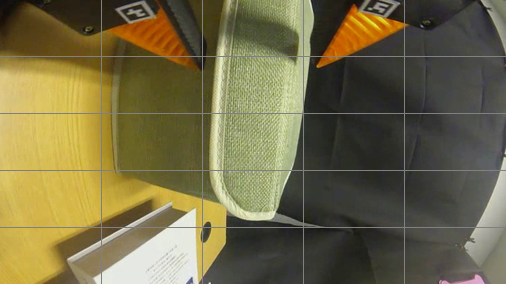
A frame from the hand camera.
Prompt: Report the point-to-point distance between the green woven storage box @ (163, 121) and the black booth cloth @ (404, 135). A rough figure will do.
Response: about 978 mm

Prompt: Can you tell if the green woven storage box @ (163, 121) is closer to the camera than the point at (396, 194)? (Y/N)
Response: Y

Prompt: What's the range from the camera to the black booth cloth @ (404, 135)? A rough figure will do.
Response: about 832 mm

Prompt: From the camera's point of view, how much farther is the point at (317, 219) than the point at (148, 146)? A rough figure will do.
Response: about 767 mm

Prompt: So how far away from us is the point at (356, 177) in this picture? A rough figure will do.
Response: about 909 mm

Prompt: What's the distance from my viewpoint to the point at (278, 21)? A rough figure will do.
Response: about 133 mm

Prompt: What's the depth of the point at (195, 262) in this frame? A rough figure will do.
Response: about 284 mm

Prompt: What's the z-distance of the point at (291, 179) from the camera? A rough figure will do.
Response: about 972 mm

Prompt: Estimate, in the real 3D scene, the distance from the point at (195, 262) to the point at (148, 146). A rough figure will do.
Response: about 215 mm

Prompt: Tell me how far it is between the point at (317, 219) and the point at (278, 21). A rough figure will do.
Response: about 1022 mm

